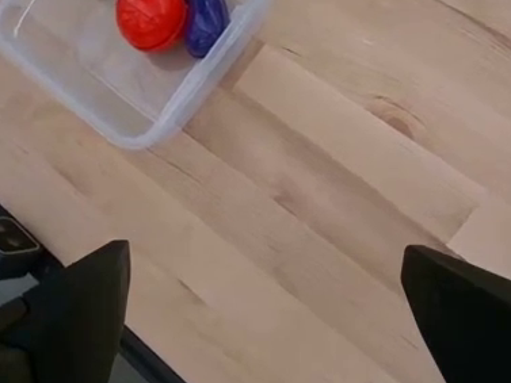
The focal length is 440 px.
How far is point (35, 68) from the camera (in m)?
0.310
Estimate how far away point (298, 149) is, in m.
0.325
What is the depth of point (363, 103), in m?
0.317
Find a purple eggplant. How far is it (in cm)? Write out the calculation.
Pixel: (208, 19)
Edge pixels: (187, 13), (228, 11)
Size in pixels = sqrt((228 - 187)^2 + (13 - 11)^2) = 41 px
Real size ≈ 3.0 cm
Distance from the camera = focal length * real size / size in pixels = 440 * 3.0 / 41 = 32.2 cm
